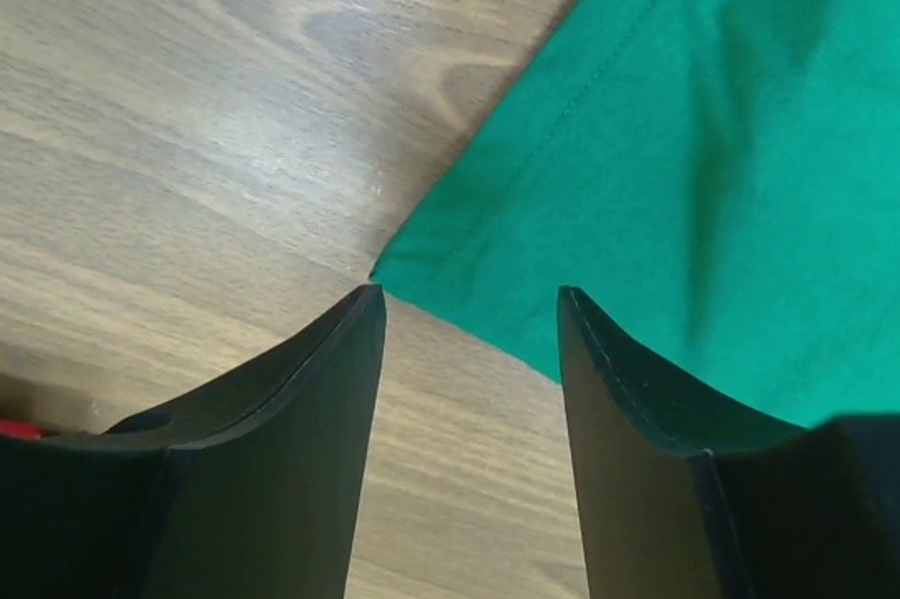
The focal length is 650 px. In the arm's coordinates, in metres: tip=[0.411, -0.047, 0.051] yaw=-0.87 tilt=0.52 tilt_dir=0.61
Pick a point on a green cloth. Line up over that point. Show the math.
Green cloth: at (759, 145)
Going straight down, the gripper lands at: (467, 242)
Offset right in the picture ≈ 0.078 m
Offset up in the picture ≈ 0.027 m
Picture right, in the arm's axes = (cos(yaw), sin(yaw)) = (cos(-0.87), sin(-0.87)) = (0.645, -0.764)
Picture up, in the arm's axes = (-sin(yaw), cos(yaw)) = (0.764, 0.645)
Move = offset right × picture right + offset up × picture up = 0.078 × (0.645, -0.764) + 0.027 × (0.764, 0.645) = (0.071, -0.042) m
New position = tip + move = (0.411, -0.047) + (0.071, -0.042) = (0.482, -0.089) m
Distance to move = √(0.071² + (-0.042)²) = 0.082 m
Already lined up (within 0.02 m)? 0.082 ≥ 0.02, so no
